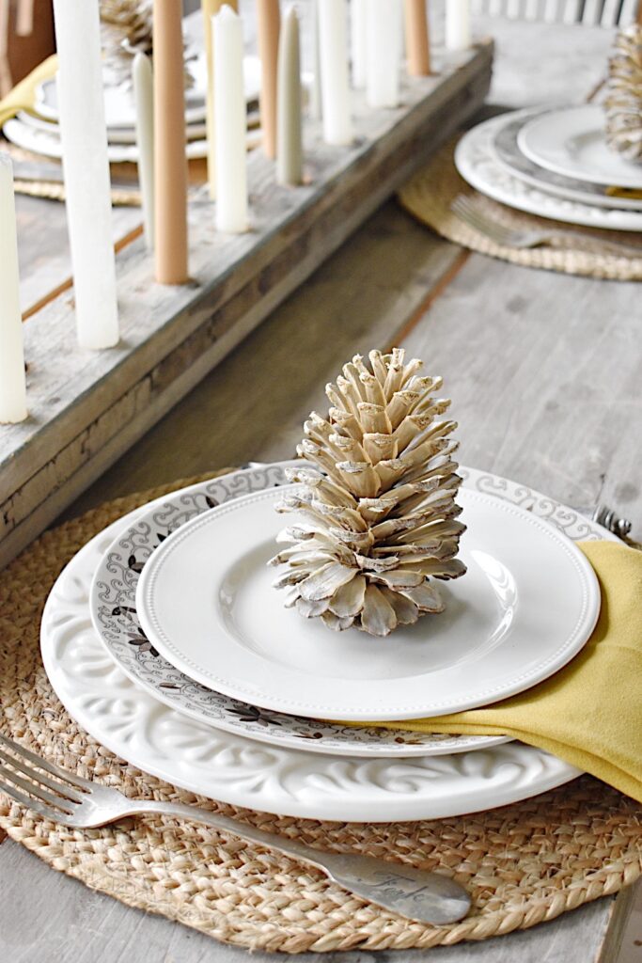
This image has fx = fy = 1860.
How far does the spot at (x=471, y=411) sit from the bleached pinecone at (x=373, y=500)? No need to be exact. Write numbers in words. Thirty-three centimetres
Estimate depth: the bleached pinecone at (x=373, y=500). No need to be exact. Write numbers in words. Eighty-eight centimetres
Guess how far the spot at (x=296, y=732) is from the lens. No need to be exact. Write numbers in words. Eighty-five centimetres
